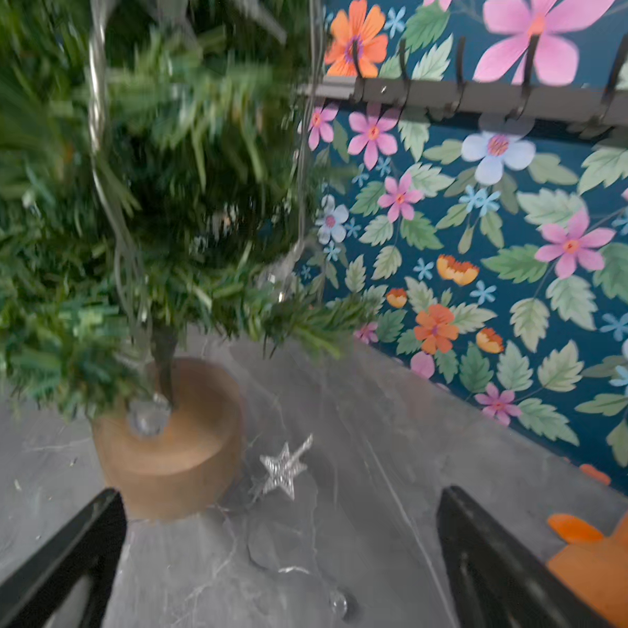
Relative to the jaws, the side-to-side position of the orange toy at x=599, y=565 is 0.277 meters right.
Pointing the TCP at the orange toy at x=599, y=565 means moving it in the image down.
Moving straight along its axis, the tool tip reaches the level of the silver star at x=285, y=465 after 0.245 meters.
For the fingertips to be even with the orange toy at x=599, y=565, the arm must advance 0.115 meters.
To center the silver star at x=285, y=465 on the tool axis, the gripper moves 0.014 meters right and 0.272 meters down.
